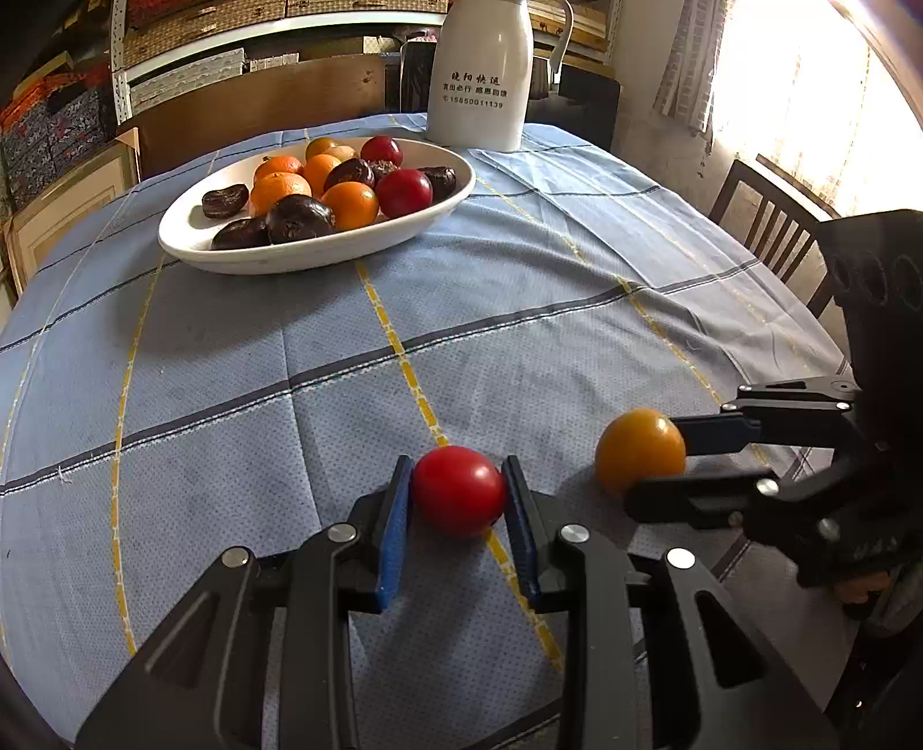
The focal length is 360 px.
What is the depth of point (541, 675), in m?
0.083
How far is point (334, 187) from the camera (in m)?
0.190
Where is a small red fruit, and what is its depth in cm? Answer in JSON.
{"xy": [459, 491], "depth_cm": 10.0}
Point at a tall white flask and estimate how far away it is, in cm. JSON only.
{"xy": [482, 75], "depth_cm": 31.7}
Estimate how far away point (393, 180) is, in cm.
20.0
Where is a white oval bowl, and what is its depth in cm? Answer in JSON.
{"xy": [312, 263], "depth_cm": 17.2}
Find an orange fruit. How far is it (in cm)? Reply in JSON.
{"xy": [639, 449], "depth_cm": 10.9}
